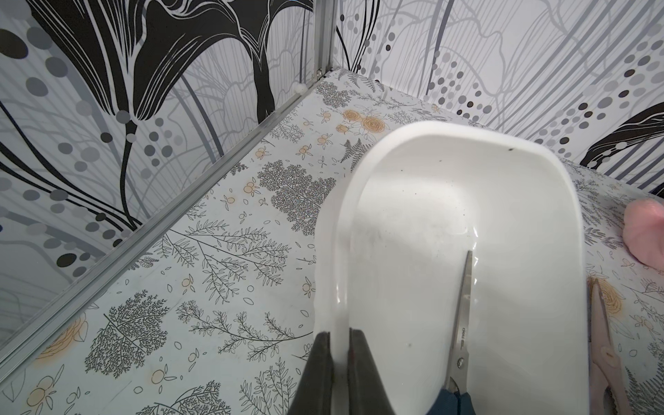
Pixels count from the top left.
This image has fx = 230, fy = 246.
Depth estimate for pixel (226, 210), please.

Somewhere near 0.273 m.

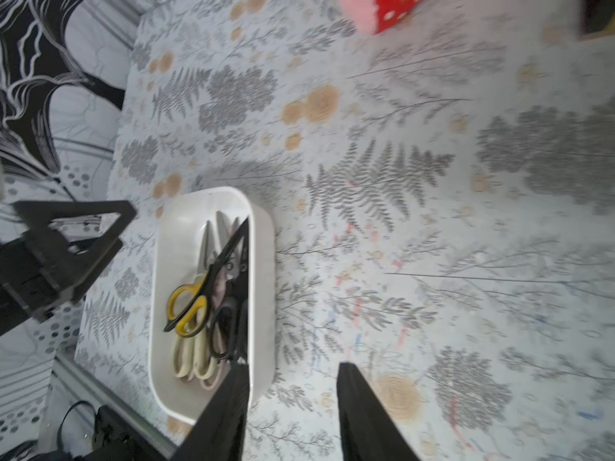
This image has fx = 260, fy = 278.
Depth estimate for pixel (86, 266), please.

Somewhere near 0.196 m.

